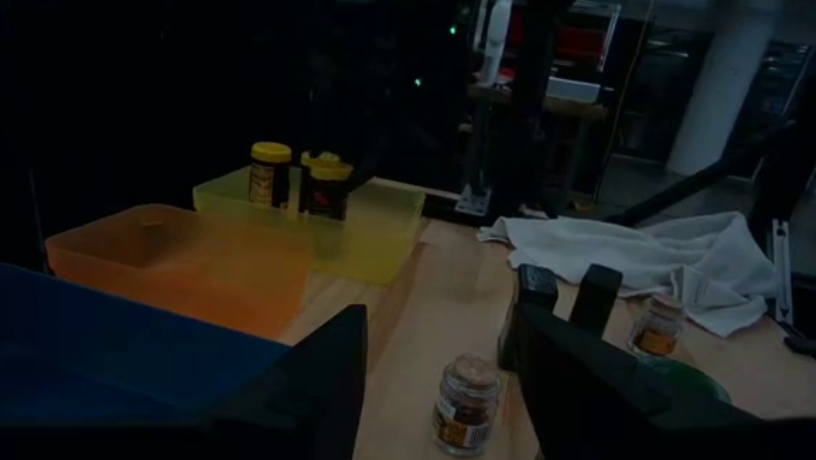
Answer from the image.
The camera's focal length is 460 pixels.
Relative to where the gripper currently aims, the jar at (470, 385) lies 3.4cm right and 13.3cm down.
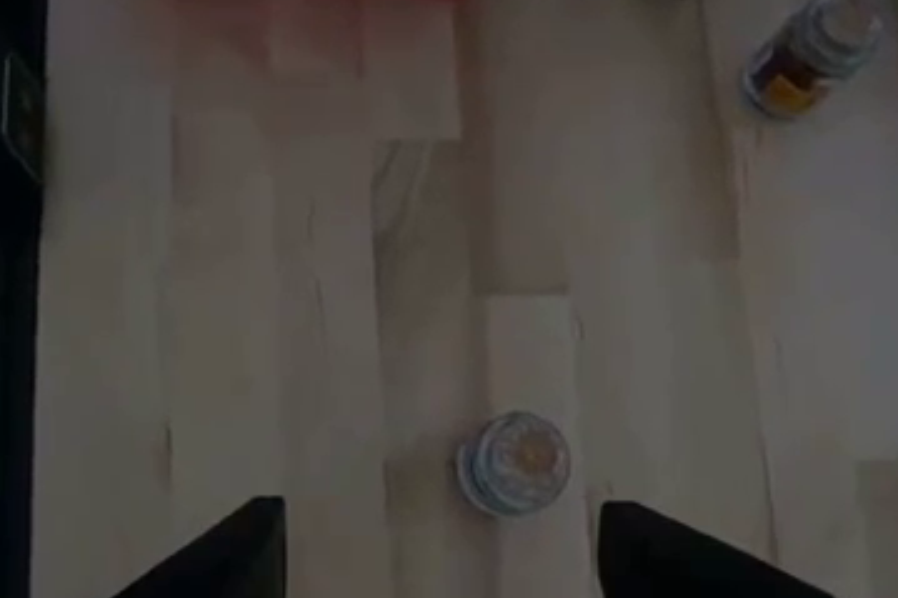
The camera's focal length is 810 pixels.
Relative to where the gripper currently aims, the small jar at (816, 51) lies 19.5cm right and 7.2cm up.
